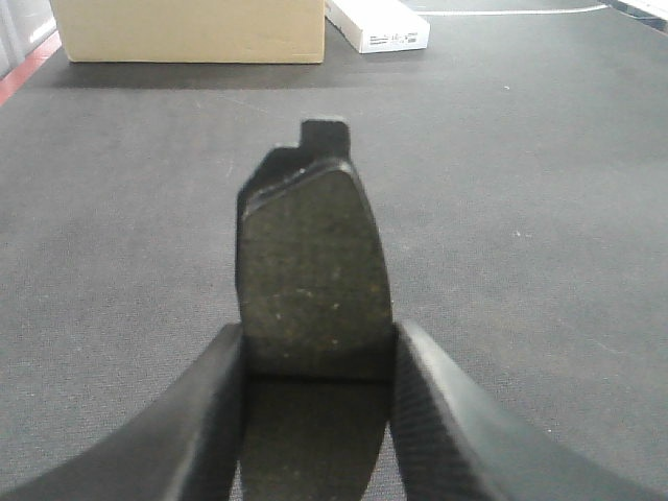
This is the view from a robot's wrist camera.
Where along the depth axis is the spot at pixel (602, 72), counting from the camera? Answer in a sentence.
The spot at pixel (602, 72) sits about 91.6 centimeters away.

Where along the depth axis is the spot at pixel (439, 332), counting from the camera? Answer in a sentence.
The spot at pixel (439, 332) sits about 41.8 centimeters away.

Where along the depth axis is the spot at pixel (478, 225), counting from the camera? Answer in a sentence.
The spot at pixel (478, 225) sits about 53.6 centimeters away.

Where along the depth axis is the spot at pixel (498, 215), counting from the camera? Answer in a sentence.
The spot at pixel (498, 215) sits about 55.2 centimeters away.

Where along the depth axis is the spot at pixel (201, 51), counting from the camera? Answer in a sentence.
The spot at pixel (201, 51) sits about 90.8 centimeters away.

